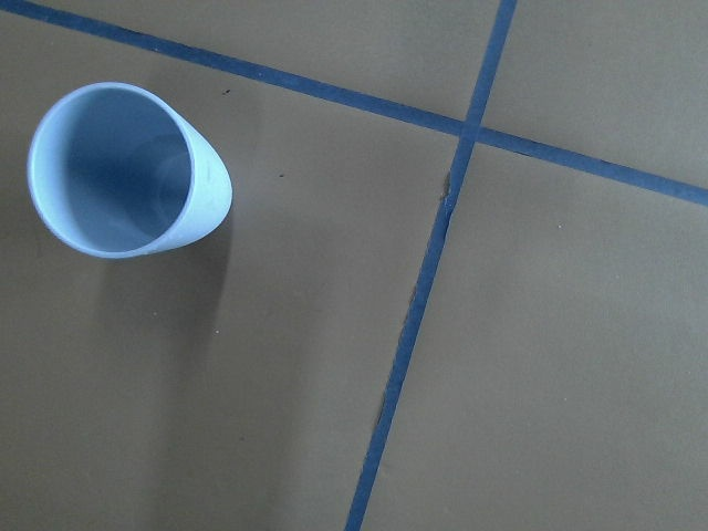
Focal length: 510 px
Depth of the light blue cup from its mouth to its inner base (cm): 9.7
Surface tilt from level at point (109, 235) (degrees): 87
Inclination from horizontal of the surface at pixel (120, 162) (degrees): 84
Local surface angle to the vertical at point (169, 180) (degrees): 75
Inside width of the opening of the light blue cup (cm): 7.4
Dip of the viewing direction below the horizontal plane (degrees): 87
